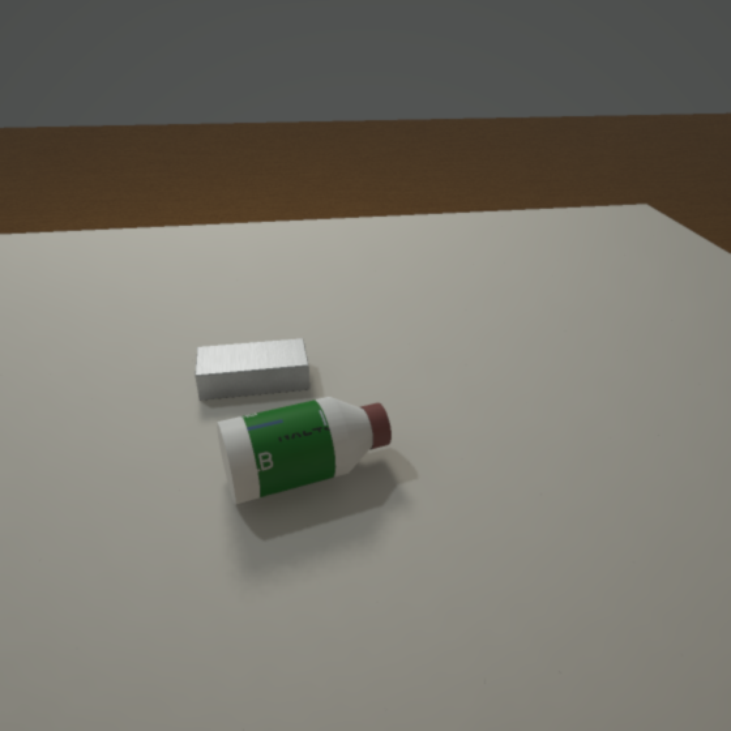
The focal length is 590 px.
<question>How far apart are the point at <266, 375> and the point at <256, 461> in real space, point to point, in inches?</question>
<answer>5</answer>
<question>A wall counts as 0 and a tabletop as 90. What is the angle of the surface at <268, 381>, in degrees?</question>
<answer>0</answer>
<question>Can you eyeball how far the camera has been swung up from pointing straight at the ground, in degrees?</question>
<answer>56</answer>
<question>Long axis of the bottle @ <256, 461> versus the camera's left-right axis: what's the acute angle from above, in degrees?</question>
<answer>22</answer>
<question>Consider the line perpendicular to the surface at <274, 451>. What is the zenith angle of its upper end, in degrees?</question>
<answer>47</answer>
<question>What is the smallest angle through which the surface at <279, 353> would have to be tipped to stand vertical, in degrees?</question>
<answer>90</answer>
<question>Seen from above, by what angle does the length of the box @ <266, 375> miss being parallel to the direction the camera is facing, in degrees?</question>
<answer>78</answer>
